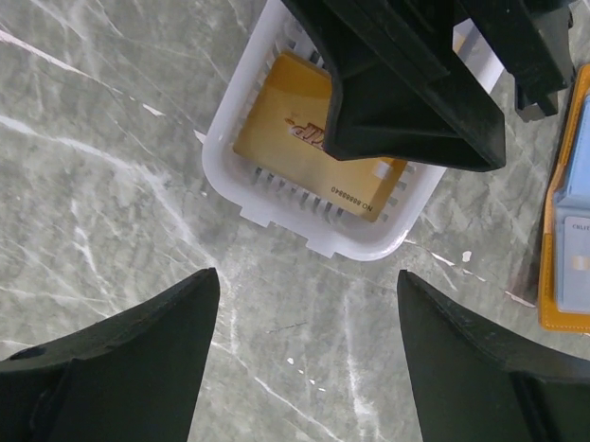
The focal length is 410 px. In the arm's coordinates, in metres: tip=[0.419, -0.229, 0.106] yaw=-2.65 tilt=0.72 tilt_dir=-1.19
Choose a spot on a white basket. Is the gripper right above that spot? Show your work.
White basket: at (273, 201)
Where the gripper would land: (301, 244)
Error right in the picture ≈ -0.014 m
Error up in the picture ≈ 0.022 m
Picture right, in the arm's axes = (cos(yaw), sin(yaw)) = (cos(-2.65), sin(-2.65)) = (-0.882, -0.472)
Picture up, in the arm's axes = (-sin(yaw), cos(yaw)) = (0.472, -0.882)
Move = error right × picture right + error up × picture up = -0.014 × (-0.882, -0.472) + 0.022 × (0.472, -0.882) = (0.023, -0.013) m
Target = tip + move = (0.419, -0.229) + (0.023, -0.013) = (0.442, -0.242) m
Distance to move = √(0.023² + (-0.013)²) = 0.026 m
Lined up (within 0.02 m)? 0.026 ≥ 0.02, so no
